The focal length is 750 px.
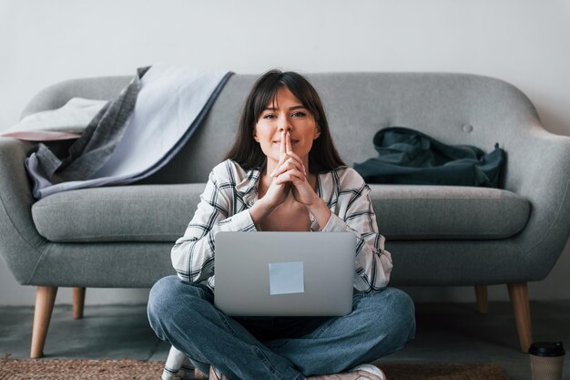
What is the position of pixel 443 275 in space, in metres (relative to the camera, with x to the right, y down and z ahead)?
(0.46, 0.25, 2.19)

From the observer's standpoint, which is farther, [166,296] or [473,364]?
[473,364]

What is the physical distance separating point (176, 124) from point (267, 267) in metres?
1.26

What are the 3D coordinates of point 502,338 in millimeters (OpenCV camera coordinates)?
(681, 465, 2354)

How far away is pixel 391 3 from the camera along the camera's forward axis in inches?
117

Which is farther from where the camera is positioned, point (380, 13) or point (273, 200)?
point (380, 13)

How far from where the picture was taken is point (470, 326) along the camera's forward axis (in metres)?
2.53

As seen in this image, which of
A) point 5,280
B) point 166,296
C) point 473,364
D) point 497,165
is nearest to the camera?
point 166,296

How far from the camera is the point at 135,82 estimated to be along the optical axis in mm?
2701

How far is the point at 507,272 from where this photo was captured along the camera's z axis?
2191 millimetres

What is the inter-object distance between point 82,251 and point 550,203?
1.37m

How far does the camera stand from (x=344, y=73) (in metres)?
2.79

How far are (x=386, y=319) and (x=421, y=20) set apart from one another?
5.65 feet

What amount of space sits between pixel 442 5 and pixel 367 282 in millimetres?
1681

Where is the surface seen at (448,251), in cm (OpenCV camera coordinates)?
(48, 18, 218)

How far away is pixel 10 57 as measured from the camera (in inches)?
117

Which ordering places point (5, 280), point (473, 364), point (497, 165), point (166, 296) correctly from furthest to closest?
point (5, 280)
point (497, 165)
point (473, 364)
point (166, 296)

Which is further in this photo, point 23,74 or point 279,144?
point 23,74

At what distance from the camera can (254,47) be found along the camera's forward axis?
299 cm

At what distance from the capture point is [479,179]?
7.96 feet

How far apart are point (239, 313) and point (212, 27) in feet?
5.53

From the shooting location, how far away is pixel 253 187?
69.5 inches

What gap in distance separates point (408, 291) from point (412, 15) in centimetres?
109
